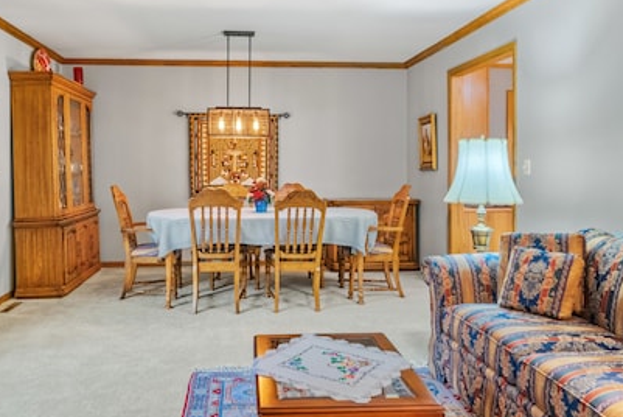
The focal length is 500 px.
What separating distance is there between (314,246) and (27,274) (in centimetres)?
272

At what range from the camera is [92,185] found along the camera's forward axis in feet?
19.7

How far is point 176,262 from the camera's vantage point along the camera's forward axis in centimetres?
479

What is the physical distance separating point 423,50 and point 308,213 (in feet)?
8.34

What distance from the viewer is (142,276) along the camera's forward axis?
18.6 ft

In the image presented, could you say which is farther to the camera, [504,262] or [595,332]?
[504,262]

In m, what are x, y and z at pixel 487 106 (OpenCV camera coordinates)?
(1.83, -1.08, 5.46)

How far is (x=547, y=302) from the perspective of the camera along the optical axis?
2.59m

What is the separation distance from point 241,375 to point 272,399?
53.0 inches

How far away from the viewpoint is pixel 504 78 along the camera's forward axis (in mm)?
5880

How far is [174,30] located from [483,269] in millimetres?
3506

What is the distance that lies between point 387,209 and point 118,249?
10.8 ft

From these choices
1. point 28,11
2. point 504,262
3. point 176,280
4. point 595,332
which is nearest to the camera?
point 595,332

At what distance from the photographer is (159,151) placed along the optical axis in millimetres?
6141

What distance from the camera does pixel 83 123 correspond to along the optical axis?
5.57 meters

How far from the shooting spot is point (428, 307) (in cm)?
454

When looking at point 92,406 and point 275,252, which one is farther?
point 275,252

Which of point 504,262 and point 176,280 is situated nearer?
point 504,262

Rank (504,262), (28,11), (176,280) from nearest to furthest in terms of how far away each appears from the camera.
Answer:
(504,262), (28,11), (176,280)

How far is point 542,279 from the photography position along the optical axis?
2632 mm

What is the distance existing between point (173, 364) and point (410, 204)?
371 cm

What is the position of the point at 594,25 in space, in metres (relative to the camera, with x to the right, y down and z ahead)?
(1.71, -1.12, 3.19)

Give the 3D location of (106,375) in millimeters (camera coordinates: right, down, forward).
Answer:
(-1209, 976, 2924)
